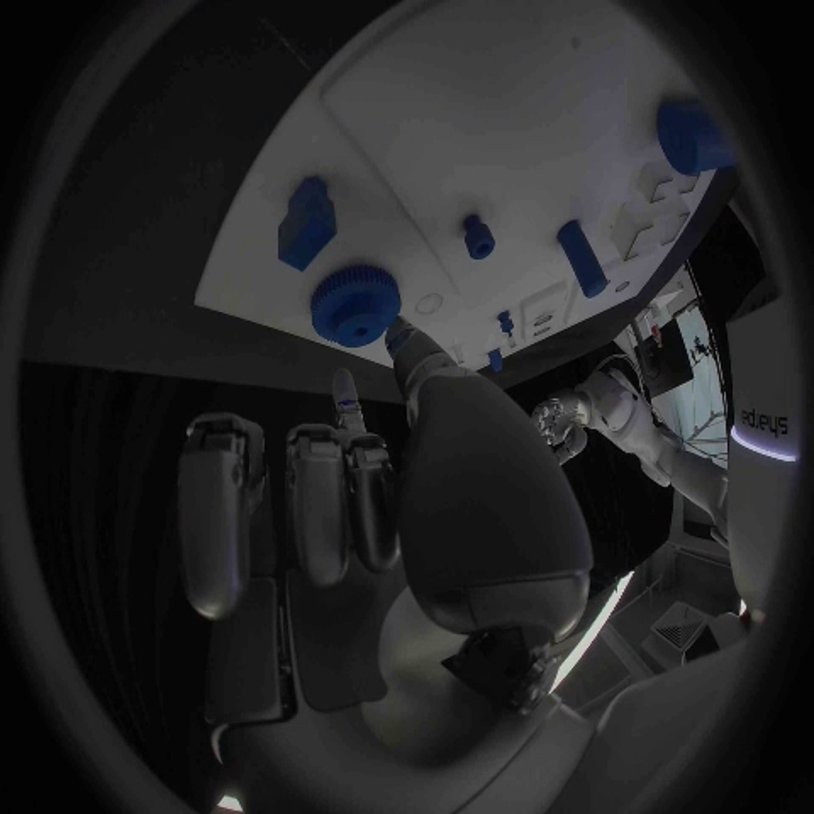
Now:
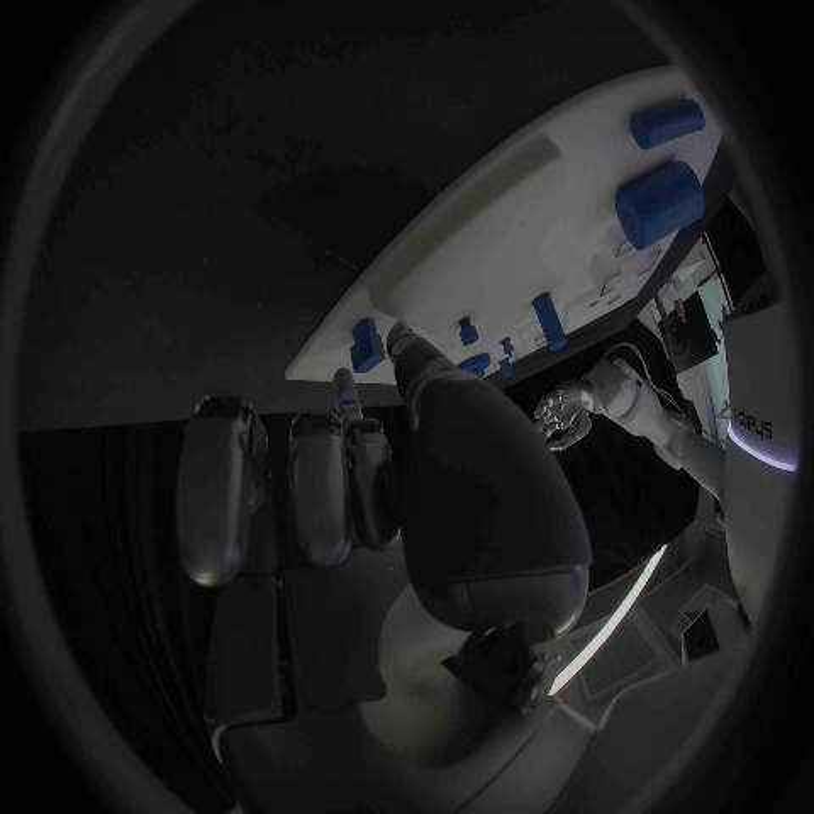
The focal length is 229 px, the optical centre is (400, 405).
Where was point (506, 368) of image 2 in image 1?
[496, 363]
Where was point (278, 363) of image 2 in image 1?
[193, 279]
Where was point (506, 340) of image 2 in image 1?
[505, 314]
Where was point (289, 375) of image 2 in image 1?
[206, 301]
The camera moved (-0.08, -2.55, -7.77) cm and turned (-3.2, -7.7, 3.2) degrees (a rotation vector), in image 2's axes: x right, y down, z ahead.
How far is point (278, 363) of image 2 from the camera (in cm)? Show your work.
Same point in image 1: (193, 279)
Lens distortion: too large to triangulate
Depth by eye ≈ 17.6 cm
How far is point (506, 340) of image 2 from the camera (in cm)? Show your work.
Same point in image 1: (505, 314)
Lens distortion: too large to triangulate
Depth by eye ≈ 28.1 cm
